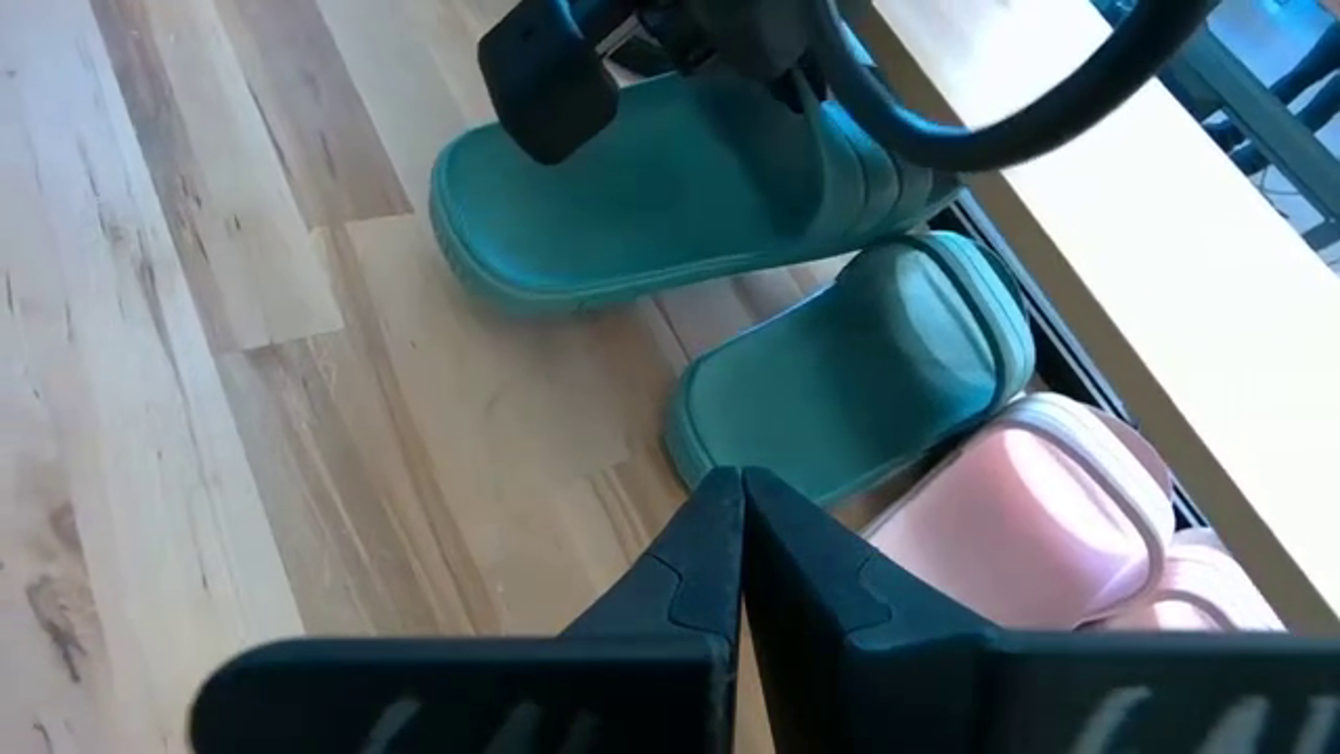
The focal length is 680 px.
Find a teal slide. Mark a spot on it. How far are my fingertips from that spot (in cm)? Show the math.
Where the fingertips would meet: at (747, 497), depth ≈ 10.9 cm
Teal slide: at (876, 369), depth ≈ 33.1 cm
Forward = object depth − fingertip depth = 33.1 − 10.9 = 22.2 cm
Right of the fingertips ≈ 8.4 cm
Down from the fingertips ≈ -2.4 cm
Total distance = √(forward² + right² + down²) = √(22.2² + 8.4² + (-2.4)²) = 23.9 cm
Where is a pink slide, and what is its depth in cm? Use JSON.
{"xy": [1031, 530], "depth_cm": 30.6}
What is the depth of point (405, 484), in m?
0.24
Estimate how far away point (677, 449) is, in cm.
27.7
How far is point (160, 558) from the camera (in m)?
0.20
